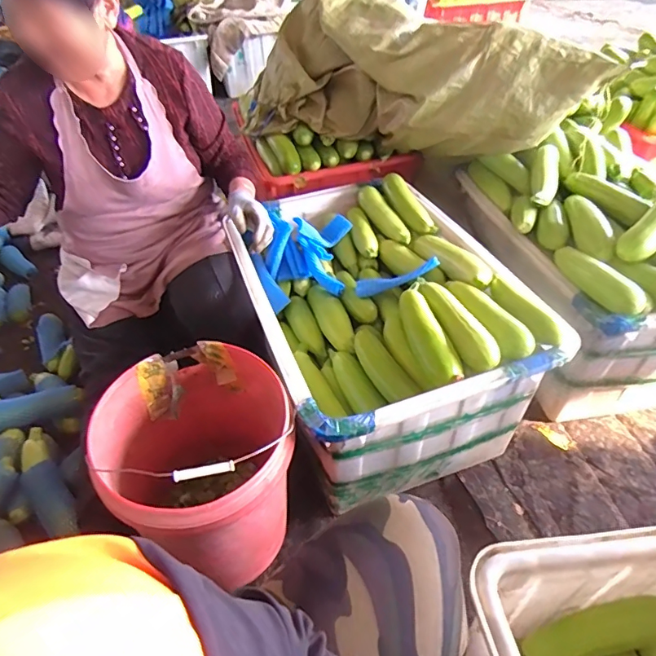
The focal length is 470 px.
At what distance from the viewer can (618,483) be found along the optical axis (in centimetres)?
102.0

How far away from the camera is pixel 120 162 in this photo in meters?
0.950

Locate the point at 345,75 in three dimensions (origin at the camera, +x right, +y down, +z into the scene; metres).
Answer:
(0.046, -0.667, 1.232)

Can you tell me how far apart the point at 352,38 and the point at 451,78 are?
29.6cm

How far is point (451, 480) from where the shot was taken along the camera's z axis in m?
1.012

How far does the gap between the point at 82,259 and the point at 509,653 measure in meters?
1.051

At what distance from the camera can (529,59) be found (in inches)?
39.93

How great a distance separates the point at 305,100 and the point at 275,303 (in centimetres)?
61.4

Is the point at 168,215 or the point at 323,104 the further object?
the point at 323,104

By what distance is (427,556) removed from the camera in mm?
509

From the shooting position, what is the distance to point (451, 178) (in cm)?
134.4

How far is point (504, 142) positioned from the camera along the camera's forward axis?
1120 mm

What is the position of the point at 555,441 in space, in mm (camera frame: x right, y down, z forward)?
(497, 248, 1081)

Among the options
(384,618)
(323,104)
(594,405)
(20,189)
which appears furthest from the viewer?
(323,104)

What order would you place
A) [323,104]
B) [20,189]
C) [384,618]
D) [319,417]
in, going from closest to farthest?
[384,618] < [319,417] < [20,189] < [323,104]

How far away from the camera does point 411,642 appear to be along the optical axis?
0.465 metres

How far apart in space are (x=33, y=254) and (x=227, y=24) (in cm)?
165.1

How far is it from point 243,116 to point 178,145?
63.1 cm

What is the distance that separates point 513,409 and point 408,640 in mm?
561

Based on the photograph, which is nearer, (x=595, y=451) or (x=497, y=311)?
(x=497, y=311)

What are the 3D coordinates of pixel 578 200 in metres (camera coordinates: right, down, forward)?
(0.553, -0.284, 1.075)

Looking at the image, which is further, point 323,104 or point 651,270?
point 323,104

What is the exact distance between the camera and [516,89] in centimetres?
102.5
